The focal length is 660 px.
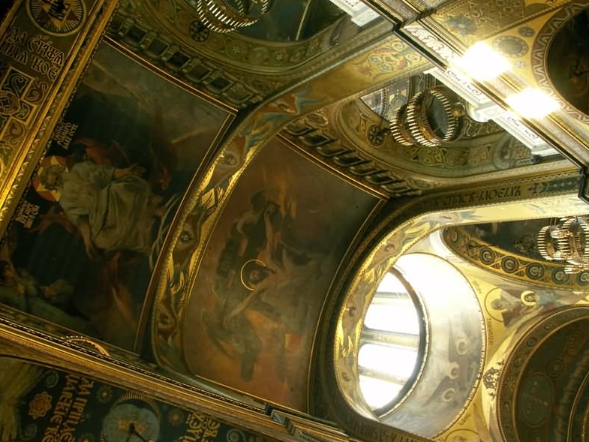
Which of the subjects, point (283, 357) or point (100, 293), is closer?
point (100, 293)

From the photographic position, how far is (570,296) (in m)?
10.0

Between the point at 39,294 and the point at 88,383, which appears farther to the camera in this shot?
the point at 39,294

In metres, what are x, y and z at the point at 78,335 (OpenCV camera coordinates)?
(-2.63, 1.39, 7.95)

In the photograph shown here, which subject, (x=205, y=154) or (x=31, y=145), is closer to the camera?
(x=31, y=145)

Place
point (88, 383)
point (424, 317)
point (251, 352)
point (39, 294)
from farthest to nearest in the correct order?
point (424, 317) > point (251, 352) > point (39, 294) > point (88, 383)

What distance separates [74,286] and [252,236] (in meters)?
2.63

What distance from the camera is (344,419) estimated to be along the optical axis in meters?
9.32

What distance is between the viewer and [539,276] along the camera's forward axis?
1028 centimetres

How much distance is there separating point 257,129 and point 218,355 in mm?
3233

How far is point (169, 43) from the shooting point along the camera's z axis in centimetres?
773

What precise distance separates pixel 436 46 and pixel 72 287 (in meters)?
5.22

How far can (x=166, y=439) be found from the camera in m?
4.29

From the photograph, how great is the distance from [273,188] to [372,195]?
62.3 inches

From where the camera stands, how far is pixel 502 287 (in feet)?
34.7

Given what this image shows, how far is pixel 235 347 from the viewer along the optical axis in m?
9.49

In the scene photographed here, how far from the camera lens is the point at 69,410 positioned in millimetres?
4142

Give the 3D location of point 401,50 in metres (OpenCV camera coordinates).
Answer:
(1.05, -1.66, 6.49)

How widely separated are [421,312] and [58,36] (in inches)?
336

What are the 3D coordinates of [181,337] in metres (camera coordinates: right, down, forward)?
(-1.53, 1.57, 8.84)

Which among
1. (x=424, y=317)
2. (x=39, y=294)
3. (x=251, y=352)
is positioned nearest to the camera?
(x=39, y=294)

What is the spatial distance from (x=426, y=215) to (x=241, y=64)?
347 cm

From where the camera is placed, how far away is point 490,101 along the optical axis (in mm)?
6381
